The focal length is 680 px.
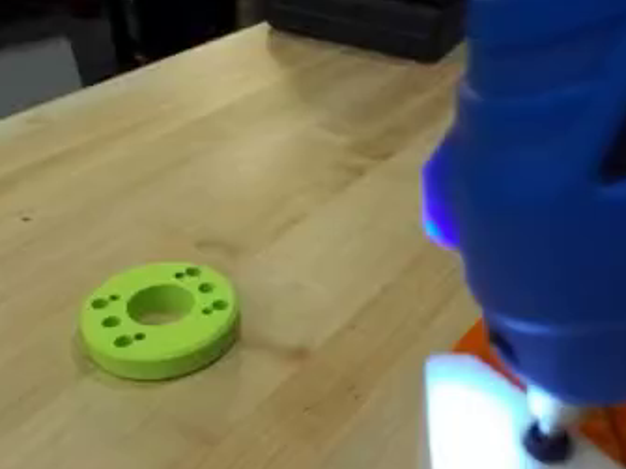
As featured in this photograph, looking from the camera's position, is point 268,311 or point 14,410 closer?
point 14,410

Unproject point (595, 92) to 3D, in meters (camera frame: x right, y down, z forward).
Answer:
(0.039, -0.020, 0.091)

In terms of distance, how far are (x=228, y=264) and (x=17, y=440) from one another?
172 mm

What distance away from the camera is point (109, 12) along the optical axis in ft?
9.135

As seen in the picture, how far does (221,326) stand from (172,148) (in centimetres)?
26.3

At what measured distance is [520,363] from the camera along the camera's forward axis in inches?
4.22

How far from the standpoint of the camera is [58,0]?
1595mm

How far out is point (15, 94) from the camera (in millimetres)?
1568

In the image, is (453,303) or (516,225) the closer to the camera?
(516,225)

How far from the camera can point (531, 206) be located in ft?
0.328

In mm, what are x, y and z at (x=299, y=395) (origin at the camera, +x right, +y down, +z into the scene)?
(-7, 89, 375)

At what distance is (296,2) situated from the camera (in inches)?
33.07

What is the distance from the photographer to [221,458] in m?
0.341

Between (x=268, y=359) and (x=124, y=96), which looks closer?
(x=268, y=359)

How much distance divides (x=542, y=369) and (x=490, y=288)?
0.016 m

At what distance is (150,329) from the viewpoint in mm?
392

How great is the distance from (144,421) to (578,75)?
321 millimetres

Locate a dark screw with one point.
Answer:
(548, 441)
